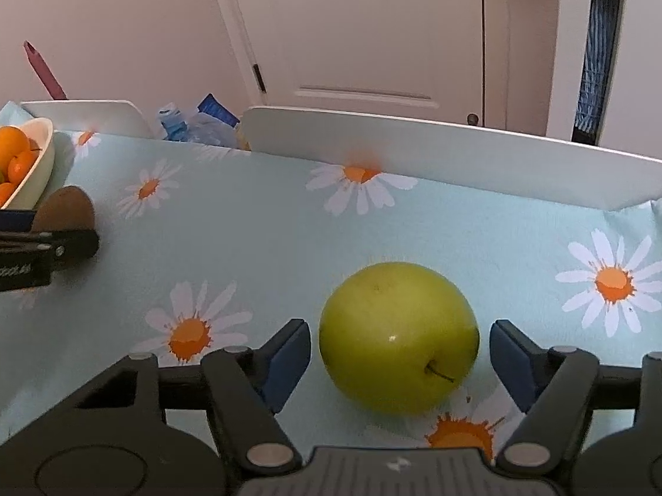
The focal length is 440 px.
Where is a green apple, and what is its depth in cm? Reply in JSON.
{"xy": [398, 330], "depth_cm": 12.0}
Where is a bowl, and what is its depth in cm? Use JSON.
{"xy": [40, 129], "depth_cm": 31.6}
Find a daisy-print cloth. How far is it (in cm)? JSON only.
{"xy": [226, 246], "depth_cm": 22.4}
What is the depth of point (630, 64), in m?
0.214
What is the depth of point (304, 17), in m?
1.156
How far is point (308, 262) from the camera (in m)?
0.211
